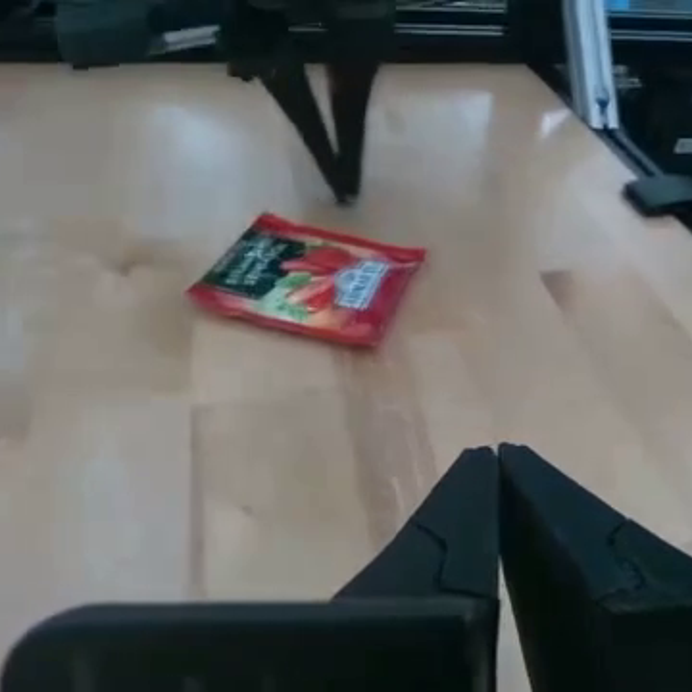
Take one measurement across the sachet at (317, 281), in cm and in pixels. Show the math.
Actual size ≈ 7.8 cm
Edges: (217, 259), (401, 301)
Apparent size = √((401 − 217)² + (301 − 259)²) = 189 px
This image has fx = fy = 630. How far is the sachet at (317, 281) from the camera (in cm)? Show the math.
Distance = focal length × actual size / apparent size = 630 × 7.8 / 189 = 26.0 cm
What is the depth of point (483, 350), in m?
0.230
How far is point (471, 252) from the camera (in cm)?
27.6
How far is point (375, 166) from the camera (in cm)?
32.5
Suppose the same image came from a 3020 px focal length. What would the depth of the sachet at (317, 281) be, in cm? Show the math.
Distance = focal length × actual size / apparent size = 3020 × 7.8 / 189 = 124.6 cm
